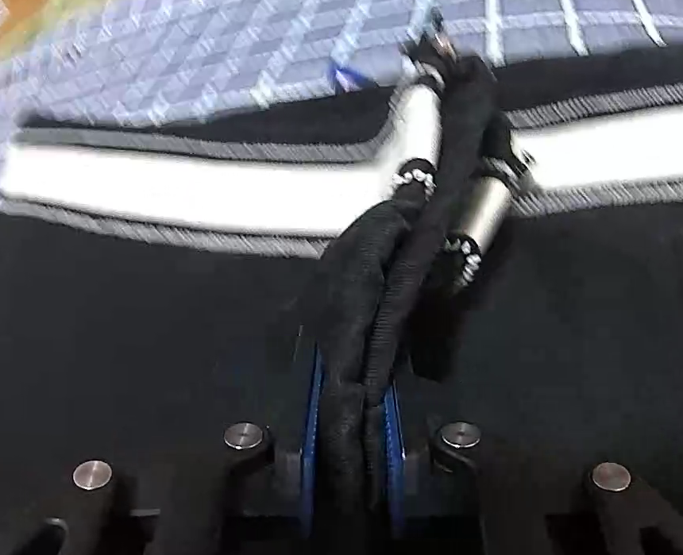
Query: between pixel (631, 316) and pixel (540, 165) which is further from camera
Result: Pixel (540, 165)
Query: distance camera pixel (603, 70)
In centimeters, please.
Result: About 16.0 cm
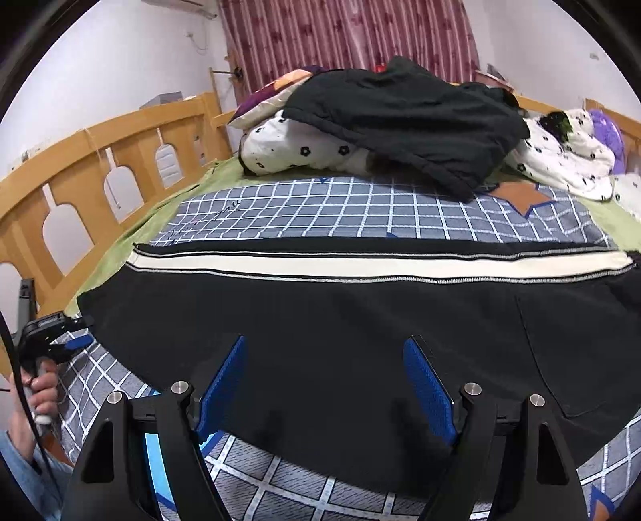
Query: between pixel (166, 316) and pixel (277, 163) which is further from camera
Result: Pixel (277, 163)
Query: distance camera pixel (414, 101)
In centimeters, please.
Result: About 39.1 cm
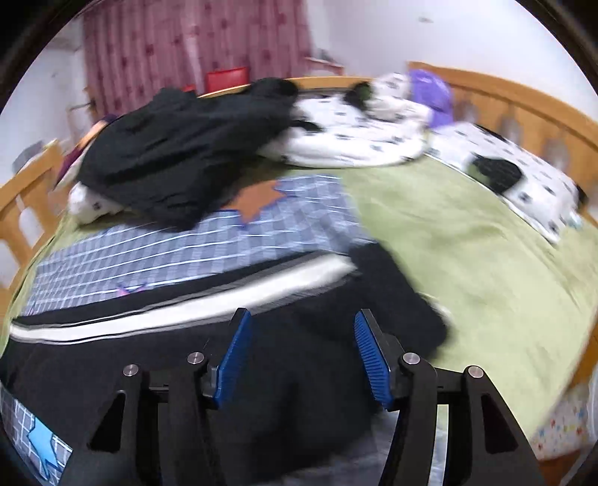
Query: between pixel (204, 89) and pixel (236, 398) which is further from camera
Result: Pixel (204, 89)
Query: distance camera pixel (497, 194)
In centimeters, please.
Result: About 45.3 cm
